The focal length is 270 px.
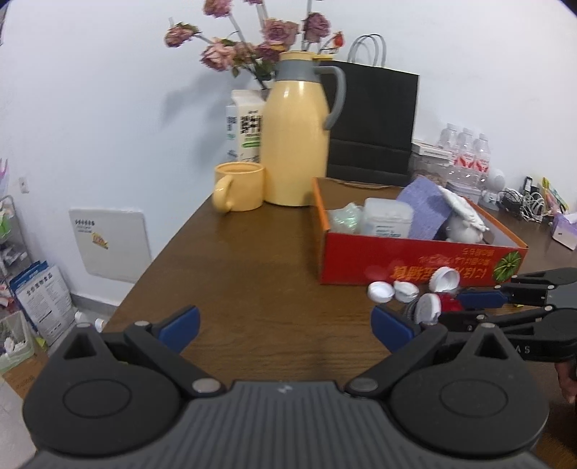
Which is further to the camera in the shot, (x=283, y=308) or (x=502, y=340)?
(x=283, y=308)

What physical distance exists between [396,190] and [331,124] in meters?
0.177

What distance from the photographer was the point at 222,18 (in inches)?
22.12

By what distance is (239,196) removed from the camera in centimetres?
49.2

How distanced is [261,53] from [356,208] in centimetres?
37.7

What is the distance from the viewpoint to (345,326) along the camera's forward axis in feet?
0.855

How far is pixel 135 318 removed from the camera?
0.813 feet

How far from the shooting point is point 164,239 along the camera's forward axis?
913mm

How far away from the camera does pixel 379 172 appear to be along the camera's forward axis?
0.634 m

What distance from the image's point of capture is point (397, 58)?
0.583 metres

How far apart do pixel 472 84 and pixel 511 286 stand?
747 mm

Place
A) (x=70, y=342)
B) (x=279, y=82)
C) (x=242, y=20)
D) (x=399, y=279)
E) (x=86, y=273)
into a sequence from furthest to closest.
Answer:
(x=86, y=273) → (x=242, y=20) → (x=279, y=82) → (x=399, y=279) → (x=70, y=342)

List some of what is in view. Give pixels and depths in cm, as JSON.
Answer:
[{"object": "yellow mug", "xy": [240, 191], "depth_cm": 48.9}, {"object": "white plastic tub", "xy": [388, 218], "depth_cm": 33.4}, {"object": "caps", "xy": [381, 290], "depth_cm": 29.7}, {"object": "black bag", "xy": [371, 119], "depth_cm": 58.3}, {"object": "purple cloth", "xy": [422, 207], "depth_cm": 38.7}, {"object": "carton", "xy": [245, 126], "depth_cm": 54.9}]

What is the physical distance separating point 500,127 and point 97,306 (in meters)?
1.898

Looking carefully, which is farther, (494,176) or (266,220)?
(494,176)

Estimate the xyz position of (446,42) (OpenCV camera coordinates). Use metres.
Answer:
(0.477, -0.590, 0.528)

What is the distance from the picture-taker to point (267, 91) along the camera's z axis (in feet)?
1.834

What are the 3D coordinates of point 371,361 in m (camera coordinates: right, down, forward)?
(0.078, 0.110, 0.221)
